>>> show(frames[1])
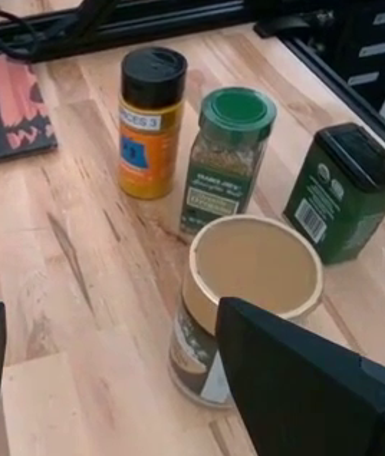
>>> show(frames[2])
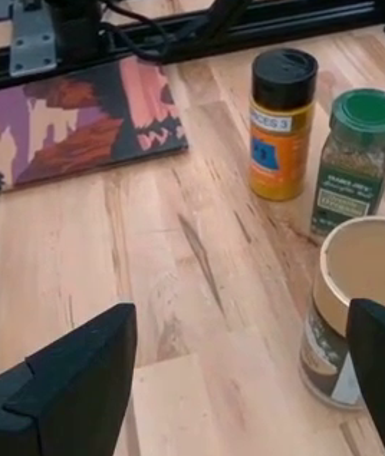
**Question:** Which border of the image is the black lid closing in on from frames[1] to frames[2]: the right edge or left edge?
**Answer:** Right edge.

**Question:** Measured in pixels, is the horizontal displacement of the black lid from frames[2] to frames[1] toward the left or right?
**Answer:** Left.

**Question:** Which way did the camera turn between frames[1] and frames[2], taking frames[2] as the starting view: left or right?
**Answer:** Right.

